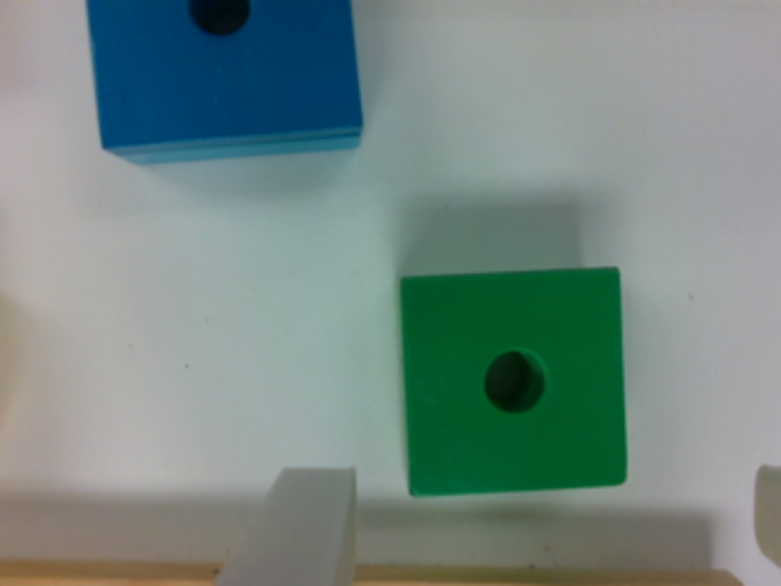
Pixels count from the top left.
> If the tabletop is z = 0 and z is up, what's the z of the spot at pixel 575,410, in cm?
3.0 centimetres
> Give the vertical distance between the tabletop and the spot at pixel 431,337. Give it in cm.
3.0 centimetres
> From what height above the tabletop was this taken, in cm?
23.1 centimetres
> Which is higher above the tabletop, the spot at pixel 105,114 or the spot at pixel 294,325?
The spot at pixel 105,114
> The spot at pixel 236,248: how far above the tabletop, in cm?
0.0 centimetres
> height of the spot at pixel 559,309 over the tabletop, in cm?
3.0 centimetres
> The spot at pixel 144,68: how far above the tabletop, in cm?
2.9 centimetres
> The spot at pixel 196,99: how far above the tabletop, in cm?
3.0 centimetres
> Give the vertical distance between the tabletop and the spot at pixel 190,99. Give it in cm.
3.0 centimetres
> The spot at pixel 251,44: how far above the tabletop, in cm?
3.0 centimetres
